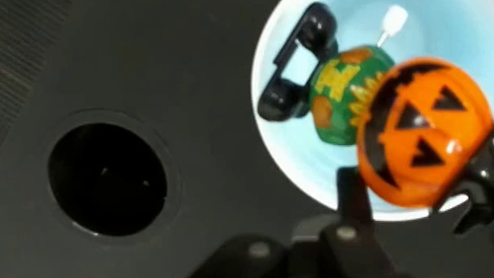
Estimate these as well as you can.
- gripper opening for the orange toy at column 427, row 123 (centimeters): 2.9
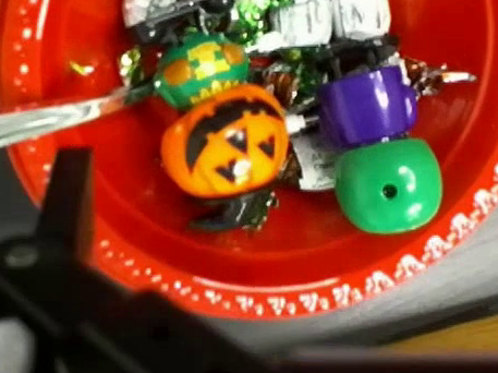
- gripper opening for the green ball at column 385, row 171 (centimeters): 3.3
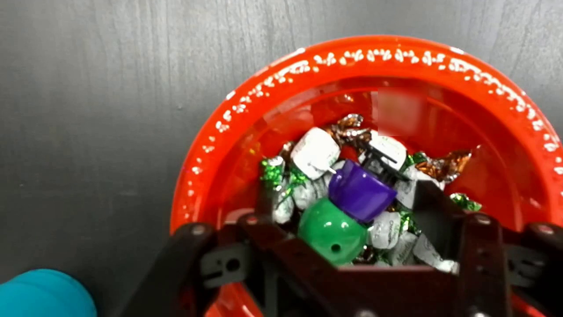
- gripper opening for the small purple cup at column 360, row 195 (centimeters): 2.8
